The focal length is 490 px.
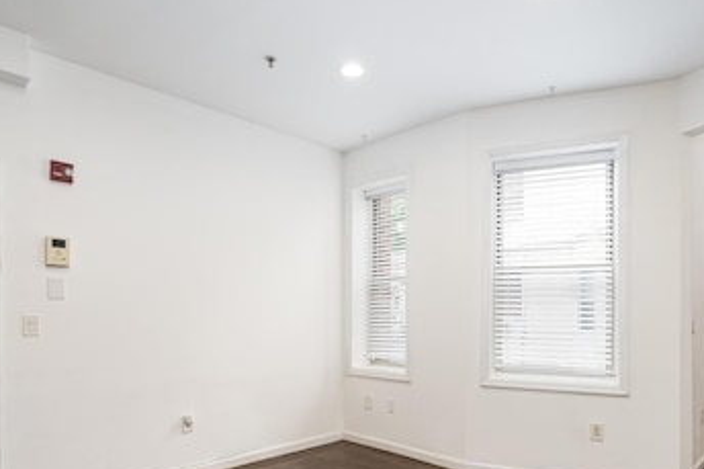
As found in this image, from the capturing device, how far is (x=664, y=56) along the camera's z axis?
10.6 ft

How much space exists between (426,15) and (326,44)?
25.3 inches

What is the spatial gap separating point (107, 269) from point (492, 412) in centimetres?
301

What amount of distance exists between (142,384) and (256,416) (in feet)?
3.46

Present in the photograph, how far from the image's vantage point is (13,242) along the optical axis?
10.0 ft

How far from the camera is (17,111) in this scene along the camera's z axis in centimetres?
320

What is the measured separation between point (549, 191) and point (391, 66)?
1.56m

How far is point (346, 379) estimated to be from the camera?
15.5 ft

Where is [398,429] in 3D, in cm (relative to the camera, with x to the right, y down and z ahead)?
(42, 178, 419)

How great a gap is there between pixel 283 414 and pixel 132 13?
315 centimetres

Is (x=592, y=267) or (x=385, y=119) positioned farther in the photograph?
(x=385, y=119)

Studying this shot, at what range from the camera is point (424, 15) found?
2.88 meters

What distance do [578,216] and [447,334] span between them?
1.36m

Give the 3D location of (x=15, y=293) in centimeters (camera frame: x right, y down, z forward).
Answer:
(-205, 39, 300)

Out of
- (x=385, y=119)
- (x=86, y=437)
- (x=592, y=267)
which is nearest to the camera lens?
(x=86, y=437)

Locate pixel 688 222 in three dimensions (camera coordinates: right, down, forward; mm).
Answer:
(2313, -53, 3372)

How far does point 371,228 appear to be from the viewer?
5.03 metres

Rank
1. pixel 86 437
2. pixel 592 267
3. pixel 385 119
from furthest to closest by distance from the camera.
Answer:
pixel 385 119 → pixel 592 267 → pixel 86 437

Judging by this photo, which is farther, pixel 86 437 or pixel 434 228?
pixel 434 228

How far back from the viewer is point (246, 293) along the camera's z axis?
413 cm

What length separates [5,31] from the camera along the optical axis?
308 cm

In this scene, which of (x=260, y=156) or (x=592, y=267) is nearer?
(x=592, y=267)

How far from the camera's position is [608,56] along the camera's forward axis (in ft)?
10.6
